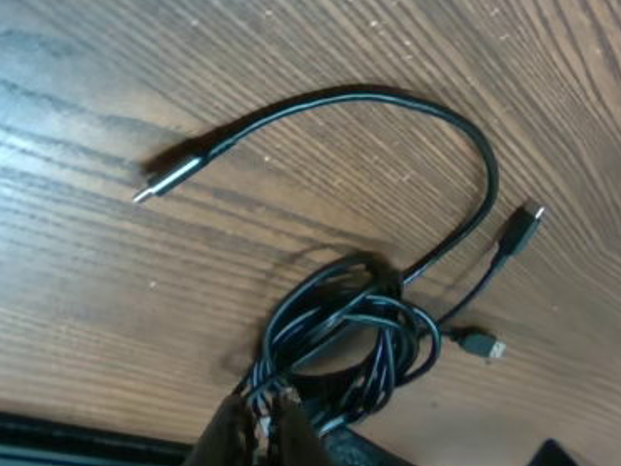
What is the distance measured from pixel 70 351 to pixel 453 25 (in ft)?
0.751

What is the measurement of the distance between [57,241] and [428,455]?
420 millimetres

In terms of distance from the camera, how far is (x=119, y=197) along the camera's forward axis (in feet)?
0.689

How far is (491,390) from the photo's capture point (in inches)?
17.70

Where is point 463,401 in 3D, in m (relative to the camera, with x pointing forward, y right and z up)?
(0.450, 0.123, -0.136)

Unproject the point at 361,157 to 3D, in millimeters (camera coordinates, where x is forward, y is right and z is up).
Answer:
(234, 21, 32)

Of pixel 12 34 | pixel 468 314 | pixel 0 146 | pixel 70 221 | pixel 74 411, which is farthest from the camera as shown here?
pixel 468 314

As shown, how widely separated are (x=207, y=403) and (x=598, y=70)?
0.275 meters

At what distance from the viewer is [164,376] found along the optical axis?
0.998 feet

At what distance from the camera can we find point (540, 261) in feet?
1.096

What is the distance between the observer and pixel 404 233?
0.277 metres

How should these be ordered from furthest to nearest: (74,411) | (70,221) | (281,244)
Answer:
(74,411)
(281,244)
(70,221)

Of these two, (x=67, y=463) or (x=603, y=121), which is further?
(x=67, y=463)

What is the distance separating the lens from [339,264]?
27.9cm

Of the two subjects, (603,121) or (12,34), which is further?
(603,121)

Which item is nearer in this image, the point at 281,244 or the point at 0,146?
the point at 0,146

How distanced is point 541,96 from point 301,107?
0.359 ft

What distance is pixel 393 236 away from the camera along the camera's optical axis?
27.7 cm

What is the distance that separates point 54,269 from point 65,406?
112mm

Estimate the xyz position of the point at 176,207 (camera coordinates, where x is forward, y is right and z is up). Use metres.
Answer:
(0.222, -0.056, 0.010)

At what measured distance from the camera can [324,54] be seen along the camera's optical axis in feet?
0.639

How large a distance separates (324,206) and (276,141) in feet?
0.150

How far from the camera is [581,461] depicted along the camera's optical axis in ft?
0.856
